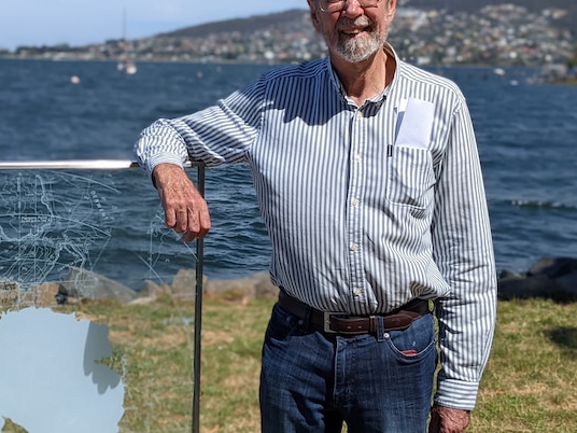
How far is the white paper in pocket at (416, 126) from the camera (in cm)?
227.1
